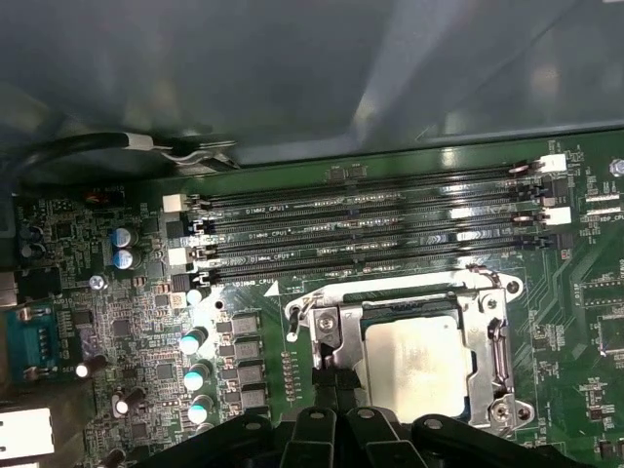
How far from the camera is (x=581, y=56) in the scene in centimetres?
8.6

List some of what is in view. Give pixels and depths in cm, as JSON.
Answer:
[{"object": "green motherboard", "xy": [596, 283], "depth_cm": 17.0}]

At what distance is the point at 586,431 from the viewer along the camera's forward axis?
0.171 m

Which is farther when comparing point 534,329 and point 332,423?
point 534,329

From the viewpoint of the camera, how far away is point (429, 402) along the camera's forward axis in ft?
0.530

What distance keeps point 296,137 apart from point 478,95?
67mm

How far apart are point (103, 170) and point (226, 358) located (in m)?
0.091

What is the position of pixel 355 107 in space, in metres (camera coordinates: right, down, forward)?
(0.013, -0.040, 0.116)

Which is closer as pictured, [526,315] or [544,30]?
[544,30]

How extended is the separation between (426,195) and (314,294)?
0.065 m

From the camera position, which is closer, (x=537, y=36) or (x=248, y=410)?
(x=537, y=36)

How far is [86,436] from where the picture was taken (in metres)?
0.167

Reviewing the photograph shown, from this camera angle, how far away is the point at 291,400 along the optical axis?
6.64 inches

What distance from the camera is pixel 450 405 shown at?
0.162 m

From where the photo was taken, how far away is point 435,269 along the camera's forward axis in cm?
16.7

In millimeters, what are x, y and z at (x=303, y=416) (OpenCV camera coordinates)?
(-2, 52, 113)

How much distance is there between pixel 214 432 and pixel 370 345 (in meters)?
0.078

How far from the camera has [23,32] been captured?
6.2cm
